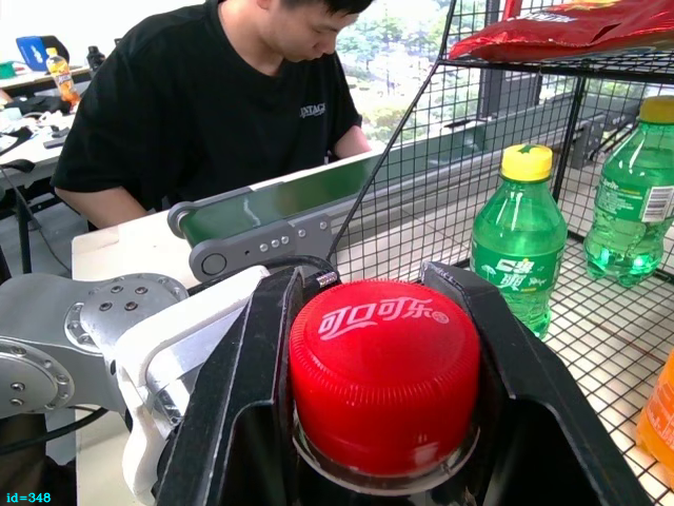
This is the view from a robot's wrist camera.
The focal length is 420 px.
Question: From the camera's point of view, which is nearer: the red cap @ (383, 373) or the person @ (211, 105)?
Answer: red cap

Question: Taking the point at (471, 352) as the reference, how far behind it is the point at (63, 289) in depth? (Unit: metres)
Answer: 0.157

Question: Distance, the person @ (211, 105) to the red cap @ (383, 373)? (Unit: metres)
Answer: 0.736

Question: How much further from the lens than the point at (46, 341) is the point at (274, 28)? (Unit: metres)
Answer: 0.440

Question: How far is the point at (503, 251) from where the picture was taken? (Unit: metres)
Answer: 0.274

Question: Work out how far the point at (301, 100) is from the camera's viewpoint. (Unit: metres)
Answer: 0.805

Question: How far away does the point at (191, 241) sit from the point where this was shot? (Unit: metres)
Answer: 0.411

